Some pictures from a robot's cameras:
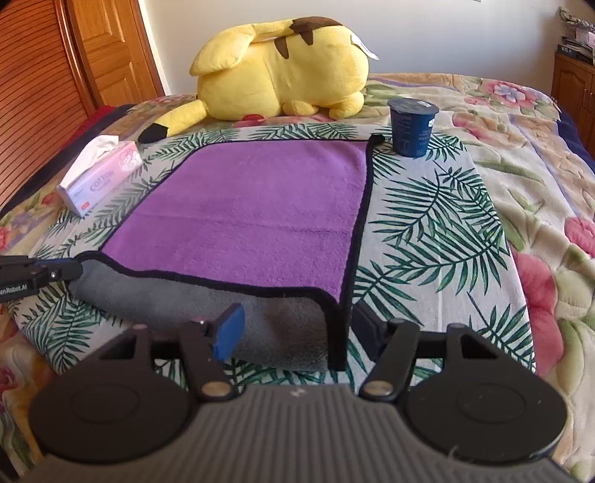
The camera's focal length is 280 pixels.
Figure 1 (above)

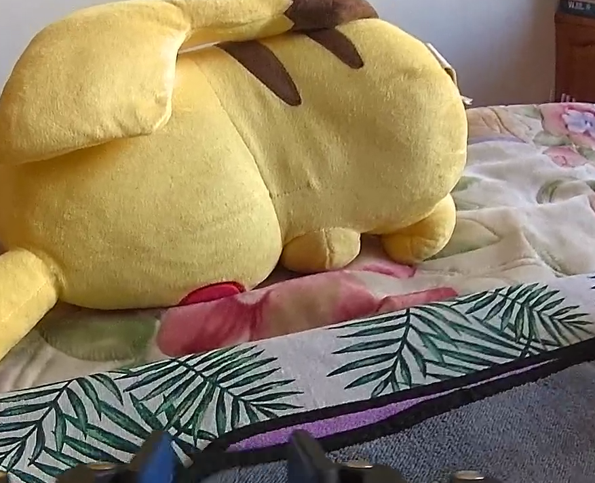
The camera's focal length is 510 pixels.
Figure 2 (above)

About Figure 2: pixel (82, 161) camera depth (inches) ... 11
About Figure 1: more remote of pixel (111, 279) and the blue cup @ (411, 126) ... blue cup @ (411, 126)
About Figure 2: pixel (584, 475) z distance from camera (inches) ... 7
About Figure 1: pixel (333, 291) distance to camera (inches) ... 8
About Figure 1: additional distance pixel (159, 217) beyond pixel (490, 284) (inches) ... 4
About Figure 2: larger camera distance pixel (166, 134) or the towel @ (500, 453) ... pixel (166, 134)
